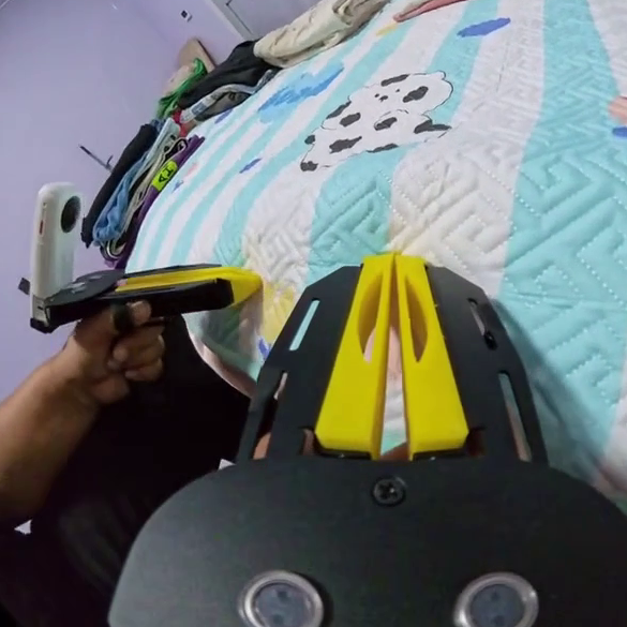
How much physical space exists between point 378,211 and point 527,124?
126 mm

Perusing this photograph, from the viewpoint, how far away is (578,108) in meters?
0.122

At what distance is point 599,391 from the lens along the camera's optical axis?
0.088 meters

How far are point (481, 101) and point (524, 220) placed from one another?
0.151 m

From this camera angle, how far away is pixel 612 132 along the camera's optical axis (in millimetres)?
99

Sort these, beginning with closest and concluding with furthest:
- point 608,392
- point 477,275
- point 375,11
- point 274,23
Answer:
1. point 608,392
2. point 477,275
3. point 375,11
4. point 274,23

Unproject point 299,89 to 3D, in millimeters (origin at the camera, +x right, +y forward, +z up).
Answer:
(-49, 493, 424)

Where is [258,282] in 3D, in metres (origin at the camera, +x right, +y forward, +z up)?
(-0.045, 0.249, 0.024)

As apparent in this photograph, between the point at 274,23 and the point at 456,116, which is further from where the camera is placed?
the point at 274,23

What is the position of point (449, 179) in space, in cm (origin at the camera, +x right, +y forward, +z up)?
(8.2, 16.2, 8.2)

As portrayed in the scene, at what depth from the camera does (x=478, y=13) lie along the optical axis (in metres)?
0.262

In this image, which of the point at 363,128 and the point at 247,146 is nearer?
the point at 363,128

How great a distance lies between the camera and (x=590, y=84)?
119 mm

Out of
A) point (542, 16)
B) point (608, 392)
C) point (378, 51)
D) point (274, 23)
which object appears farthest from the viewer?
point (274, 23)

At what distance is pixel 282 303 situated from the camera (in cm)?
23.2

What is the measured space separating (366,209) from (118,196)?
0.709 m

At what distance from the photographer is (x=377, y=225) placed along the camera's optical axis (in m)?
0.188

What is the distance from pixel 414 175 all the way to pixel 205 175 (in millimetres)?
461

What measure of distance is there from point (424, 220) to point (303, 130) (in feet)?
0.929

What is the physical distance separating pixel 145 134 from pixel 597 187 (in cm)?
91.3

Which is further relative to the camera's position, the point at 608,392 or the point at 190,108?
the point at 190,108

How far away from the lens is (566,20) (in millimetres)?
150

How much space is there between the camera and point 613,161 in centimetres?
9.5
